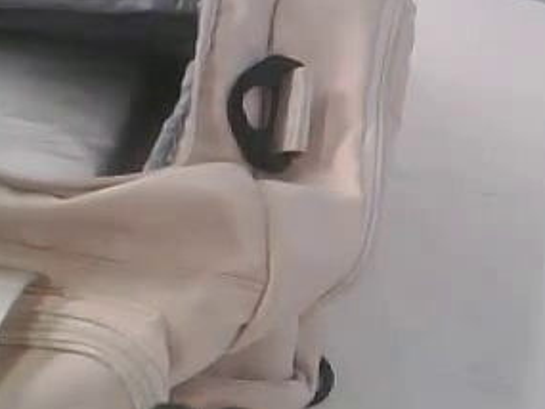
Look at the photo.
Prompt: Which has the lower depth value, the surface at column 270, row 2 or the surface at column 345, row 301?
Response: surface at column 270, row 2

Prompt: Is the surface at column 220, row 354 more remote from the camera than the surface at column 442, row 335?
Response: nope

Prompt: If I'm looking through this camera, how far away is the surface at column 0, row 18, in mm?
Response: 440

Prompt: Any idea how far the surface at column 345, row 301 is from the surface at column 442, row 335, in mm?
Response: 50

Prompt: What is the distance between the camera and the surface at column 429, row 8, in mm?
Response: 710

